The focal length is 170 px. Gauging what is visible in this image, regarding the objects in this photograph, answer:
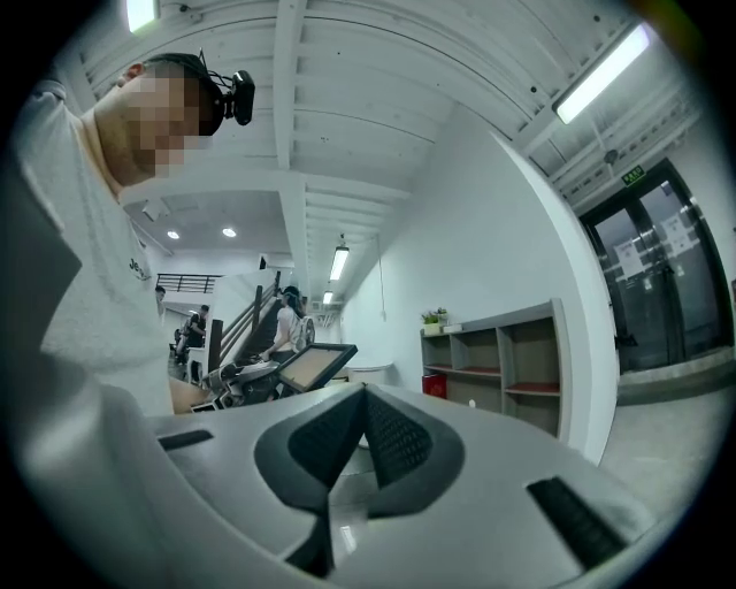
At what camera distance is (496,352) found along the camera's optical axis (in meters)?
0.731

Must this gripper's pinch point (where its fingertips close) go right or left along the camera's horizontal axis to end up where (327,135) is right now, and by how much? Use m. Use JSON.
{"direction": "left", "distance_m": 0.336}

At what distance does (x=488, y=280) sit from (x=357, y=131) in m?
1.506

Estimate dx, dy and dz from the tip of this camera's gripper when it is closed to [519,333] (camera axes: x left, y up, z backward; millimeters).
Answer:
(-667, -119, -504)

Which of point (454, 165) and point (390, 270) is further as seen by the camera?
point (390, 270)

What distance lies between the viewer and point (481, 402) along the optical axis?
0.757 meters

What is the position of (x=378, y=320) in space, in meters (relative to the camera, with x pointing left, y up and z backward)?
(-0.148, -0.364, -2.339)

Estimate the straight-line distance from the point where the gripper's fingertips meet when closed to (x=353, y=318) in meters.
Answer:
3.647

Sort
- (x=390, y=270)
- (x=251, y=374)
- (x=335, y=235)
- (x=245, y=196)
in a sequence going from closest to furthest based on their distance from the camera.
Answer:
(x=251, y=374), (x=390, y=270), (x=335, y=235), (x=245, y=196)

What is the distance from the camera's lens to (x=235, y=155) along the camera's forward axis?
1137 mm

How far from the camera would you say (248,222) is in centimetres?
436.3

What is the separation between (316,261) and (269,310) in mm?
2881

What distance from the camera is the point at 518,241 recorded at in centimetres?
64.6

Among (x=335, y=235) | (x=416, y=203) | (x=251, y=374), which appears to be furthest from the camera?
(x=335, y=235)

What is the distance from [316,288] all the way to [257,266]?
9.503ft

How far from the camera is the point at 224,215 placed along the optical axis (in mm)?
3901

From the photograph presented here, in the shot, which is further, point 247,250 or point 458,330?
point 247,250

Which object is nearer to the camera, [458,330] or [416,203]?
[458,330]

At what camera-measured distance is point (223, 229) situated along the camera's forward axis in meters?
4.411

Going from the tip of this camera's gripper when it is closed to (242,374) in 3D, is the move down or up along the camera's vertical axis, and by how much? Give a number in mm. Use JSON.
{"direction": "down", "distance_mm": 99}

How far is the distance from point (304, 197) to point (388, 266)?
47.89 inches

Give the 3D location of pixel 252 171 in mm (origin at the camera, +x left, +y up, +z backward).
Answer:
(1008, 1062, -1172)

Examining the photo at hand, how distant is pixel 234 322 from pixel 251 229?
323.3 cm

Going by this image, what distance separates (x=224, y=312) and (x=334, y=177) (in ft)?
9.626

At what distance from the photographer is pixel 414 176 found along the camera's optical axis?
1543 millimetres

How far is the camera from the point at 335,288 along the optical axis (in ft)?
14.777

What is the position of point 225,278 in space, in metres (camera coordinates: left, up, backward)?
(2.599, 0.268, -2.671)
